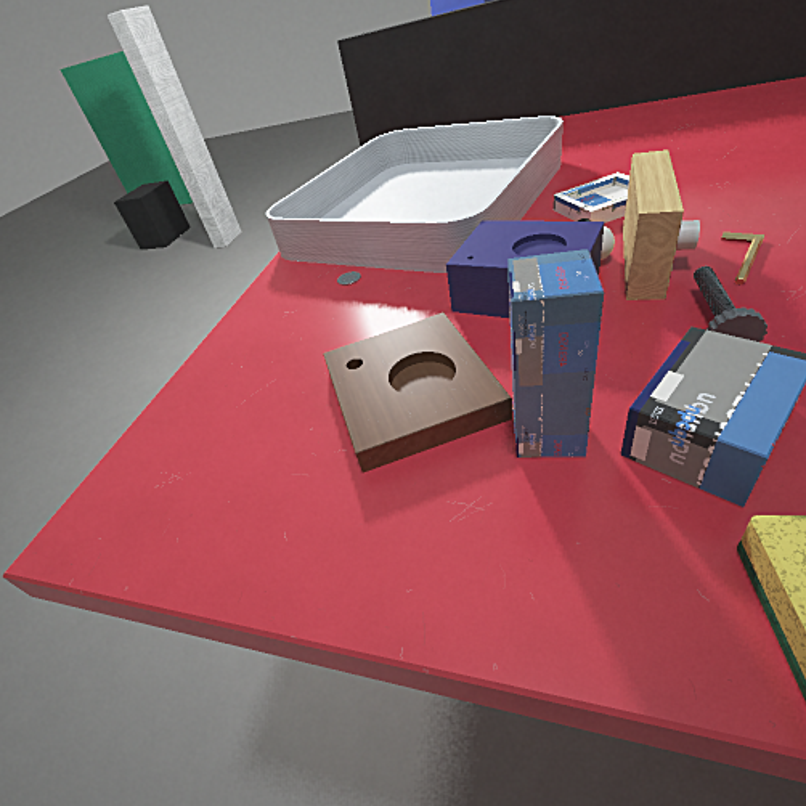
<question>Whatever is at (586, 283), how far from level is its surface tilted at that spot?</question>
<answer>roughly 1°</answer>
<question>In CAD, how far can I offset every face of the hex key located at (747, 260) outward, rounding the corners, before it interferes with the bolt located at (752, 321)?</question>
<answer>roughly 0.8 inches</answer>
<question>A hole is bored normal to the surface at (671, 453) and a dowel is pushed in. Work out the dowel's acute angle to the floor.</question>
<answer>roughly 0°</answer>
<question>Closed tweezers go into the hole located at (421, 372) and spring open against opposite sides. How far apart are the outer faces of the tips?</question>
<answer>roughly 1.8 inches</answer>
